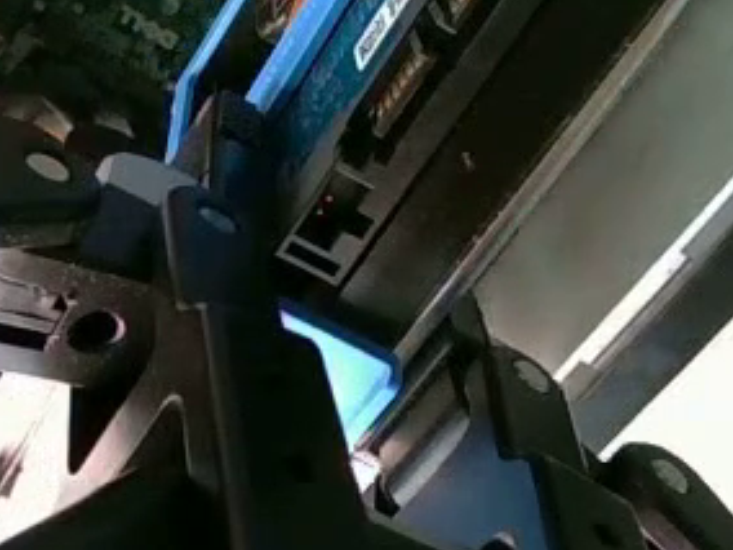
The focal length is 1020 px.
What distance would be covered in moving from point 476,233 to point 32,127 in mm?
56

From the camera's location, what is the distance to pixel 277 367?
9.3 centimetres

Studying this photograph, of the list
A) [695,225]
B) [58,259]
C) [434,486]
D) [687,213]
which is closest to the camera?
[58,259]

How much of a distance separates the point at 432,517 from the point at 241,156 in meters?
0.056

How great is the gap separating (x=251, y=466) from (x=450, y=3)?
6.5 centimetres

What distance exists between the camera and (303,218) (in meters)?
0.131

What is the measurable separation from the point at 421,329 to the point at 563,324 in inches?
9.63

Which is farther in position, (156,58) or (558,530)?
(156,58)

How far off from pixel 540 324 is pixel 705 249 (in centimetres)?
10.1

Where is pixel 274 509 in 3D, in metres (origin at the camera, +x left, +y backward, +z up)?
(0.007, -0.077, -0.018)

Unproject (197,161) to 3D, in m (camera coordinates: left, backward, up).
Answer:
(0.025, -0.147, 0.016)

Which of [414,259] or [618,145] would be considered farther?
[618,145]

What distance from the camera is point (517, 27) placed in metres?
0.120

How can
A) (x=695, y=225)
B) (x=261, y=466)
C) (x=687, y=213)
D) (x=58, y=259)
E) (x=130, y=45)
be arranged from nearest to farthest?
(x=261, y=466) < (x=58, y=259) < (x=695, y=225) < (x=687, y=213) < (x=130, y=45)

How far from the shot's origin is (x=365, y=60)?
13.0 cm

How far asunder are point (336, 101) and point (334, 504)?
0.065 metres

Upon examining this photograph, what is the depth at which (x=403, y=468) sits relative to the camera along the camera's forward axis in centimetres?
13.0

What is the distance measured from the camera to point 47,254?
0.334 ft

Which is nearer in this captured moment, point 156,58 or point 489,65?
point 489,65

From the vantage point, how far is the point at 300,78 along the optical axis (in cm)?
14.7

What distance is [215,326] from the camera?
0.093m

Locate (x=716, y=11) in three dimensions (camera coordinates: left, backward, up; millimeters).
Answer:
(-132, -406, 101)

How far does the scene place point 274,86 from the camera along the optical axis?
0.494ft
